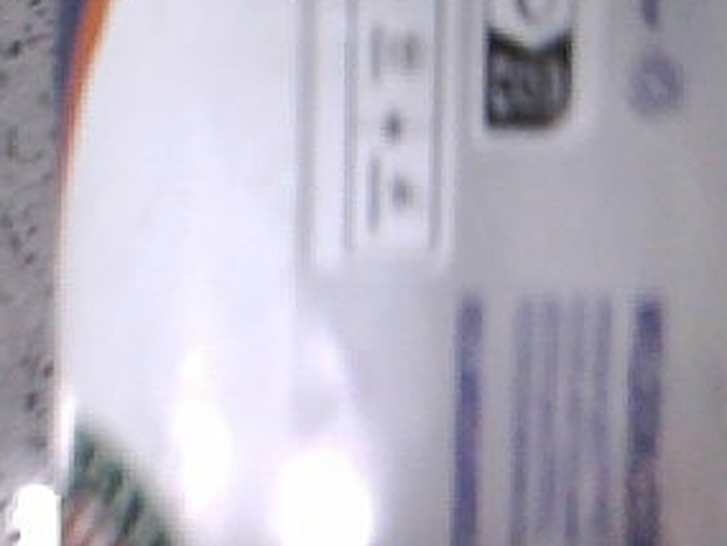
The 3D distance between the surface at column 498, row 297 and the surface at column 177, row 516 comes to 1 in.
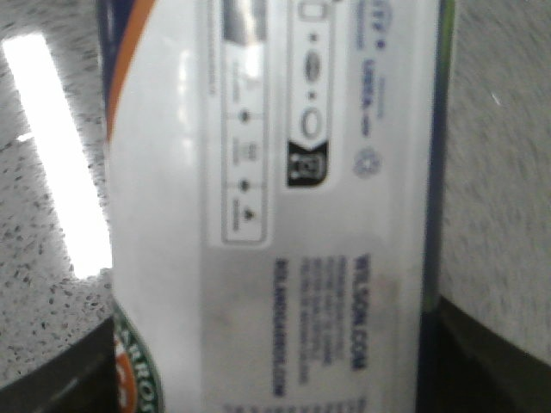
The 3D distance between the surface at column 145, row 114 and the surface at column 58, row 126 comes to 6 in.
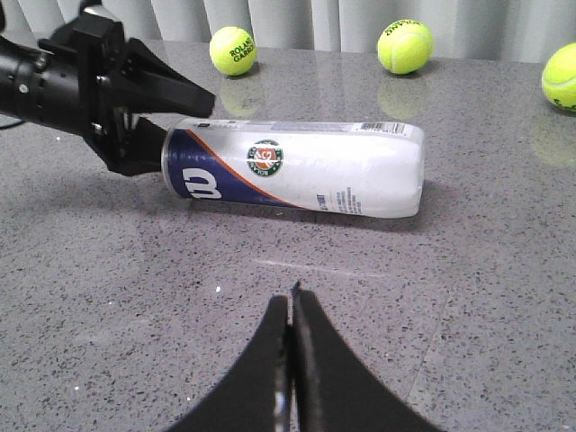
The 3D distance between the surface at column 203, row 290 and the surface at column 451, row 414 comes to 7 in.
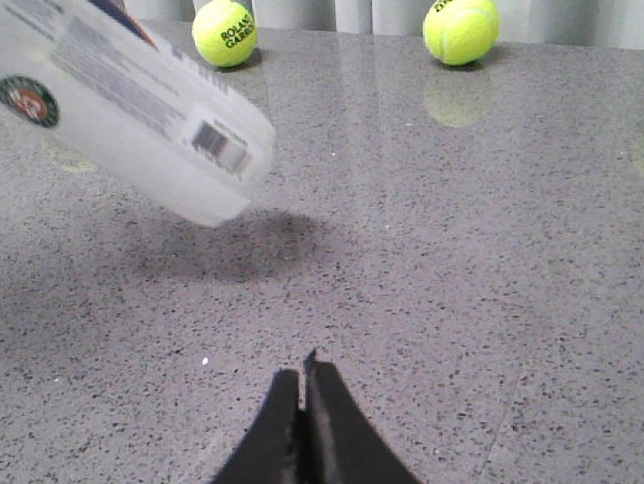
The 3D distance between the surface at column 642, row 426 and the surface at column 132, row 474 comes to 9 in.
